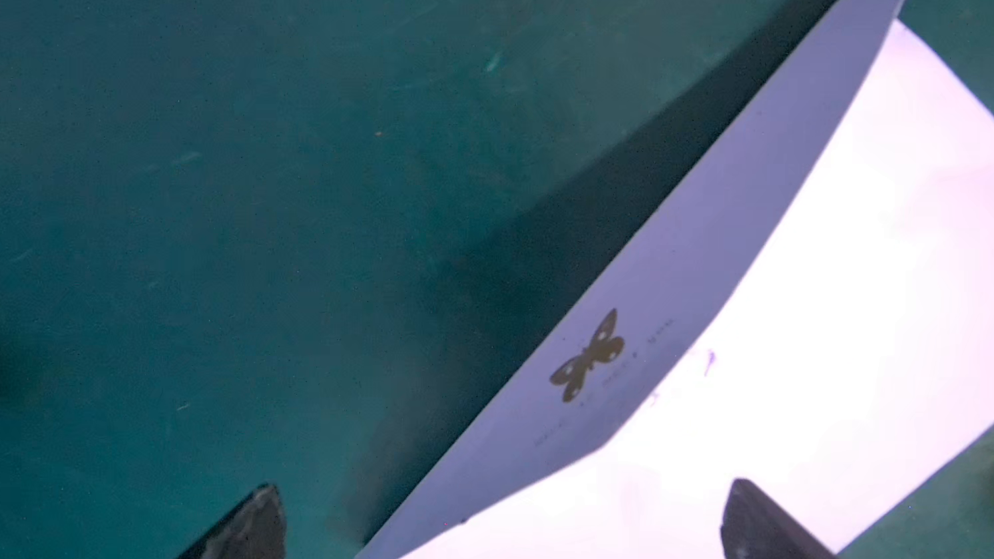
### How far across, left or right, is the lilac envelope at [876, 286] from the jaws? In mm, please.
106 to the right

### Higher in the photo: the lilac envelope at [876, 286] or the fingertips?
the lilac envelope at [876, 286]

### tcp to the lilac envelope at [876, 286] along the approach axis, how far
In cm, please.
4.4

